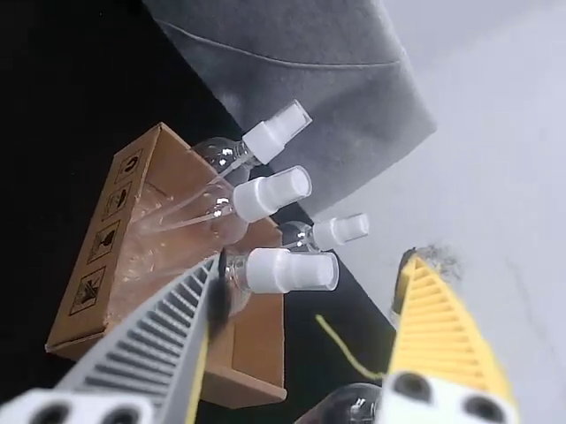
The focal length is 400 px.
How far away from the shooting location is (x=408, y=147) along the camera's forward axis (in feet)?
1.96

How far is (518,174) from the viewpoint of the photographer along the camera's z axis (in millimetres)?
755

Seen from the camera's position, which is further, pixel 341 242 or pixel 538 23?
pixel 538 23

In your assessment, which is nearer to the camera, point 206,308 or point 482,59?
point 206,308

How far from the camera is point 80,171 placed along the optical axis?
272 mm

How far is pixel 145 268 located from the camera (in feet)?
0.93

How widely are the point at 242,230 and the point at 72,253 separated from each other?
0.343ft

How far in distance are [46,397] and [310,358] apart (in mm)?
392

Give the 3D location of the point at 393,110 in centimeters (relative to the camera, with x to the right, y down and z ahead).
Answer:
(15.2, -12.3, 51.0)

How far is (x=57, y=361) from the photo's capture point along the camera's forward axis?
0.21 meters

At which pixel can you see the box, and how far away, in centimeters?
(116, 222), 23.7 centimeters

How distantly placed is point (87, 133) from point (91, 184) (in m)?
0.04

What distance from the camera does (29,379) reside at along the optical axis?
0.20 metres

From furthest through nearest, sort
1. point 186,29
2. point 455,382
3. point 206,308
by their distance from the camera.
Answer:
1. point 186,29
2. point 206,308
3. point 455,382

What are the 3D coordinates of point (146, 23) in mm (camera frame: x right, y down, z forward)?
(-128, -187, 408)

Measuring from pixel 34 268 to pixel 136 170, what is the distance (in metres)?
0.08

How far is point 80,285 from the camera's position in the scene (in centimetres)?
22.1

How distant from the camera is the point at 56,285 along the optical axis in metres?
0.23
